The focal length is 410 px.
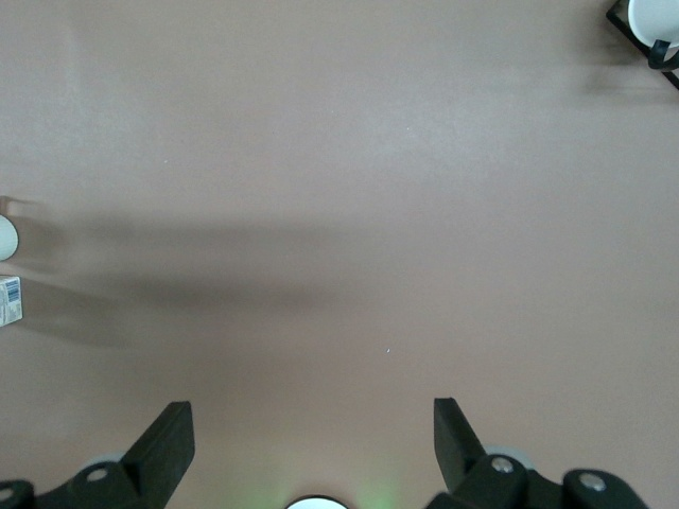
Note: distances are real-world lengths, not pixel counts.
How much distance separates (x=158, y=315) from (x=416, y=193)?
448 millimetres

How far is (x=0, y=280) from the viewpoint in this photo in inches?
25.15

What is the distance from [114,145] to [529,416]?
2.523ft

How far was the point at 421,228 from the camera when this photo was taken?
0.603 m

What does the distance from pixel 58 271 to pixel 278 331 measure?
0.365 meters

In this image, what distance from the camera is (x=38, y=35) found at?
0.576 metres

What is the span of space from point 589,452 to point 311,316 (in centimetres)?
50.6

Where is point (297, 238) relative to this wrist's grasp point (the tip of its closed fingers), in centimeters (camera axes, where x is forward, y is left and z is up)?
(45.4, 5.6, 8.7)

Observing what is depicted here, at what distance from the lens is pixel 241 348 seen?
2.169ft

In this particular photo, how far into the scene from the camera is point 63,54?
1.902 feet

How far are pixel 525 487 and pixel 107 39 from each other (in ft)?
2.309

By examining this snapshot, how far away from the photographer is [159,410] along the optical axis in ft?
2.276

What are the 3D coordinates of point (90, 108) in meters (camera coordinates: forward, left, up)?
(0.594, 0.368, 0.216)

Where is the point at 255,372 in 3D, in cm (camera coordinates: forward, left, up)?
(66.9, 14.2, -19.0)

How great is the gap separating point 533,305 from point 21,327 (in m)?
0.824

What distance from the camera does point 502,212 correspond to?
59.2cm

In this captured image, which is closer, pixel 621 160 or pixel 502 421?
pixel 621 160

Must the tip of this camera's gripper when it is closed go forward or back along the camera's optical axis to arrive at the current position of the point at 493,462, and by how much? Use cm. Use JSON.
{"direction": "back", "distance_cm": 5.9}

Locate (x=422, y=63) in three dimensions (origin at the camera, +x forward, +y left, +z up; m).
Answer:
(0.556, -0.110, 0.263)

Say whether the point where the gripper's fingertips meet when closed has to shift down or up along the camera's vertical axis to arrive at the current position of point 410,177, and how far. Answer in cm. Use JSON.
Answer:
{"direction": "up", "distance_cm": 17.2}

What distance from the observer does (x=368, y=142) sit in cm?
58.2

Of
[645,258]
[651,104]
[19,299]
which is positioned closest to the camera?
[651,104]

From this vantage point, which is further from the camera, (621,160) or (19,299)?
(19,299)

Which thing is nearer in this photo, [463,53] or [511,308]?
[463,53]

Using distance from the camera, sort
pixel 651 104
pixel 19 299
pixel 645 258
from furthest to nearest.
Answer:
pixel 19 299, pixel 645 258, pixel 651 104

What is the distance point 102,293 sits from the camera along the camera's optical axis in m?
0.655

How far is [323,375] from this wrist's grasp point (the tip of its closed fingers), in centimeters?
51.7
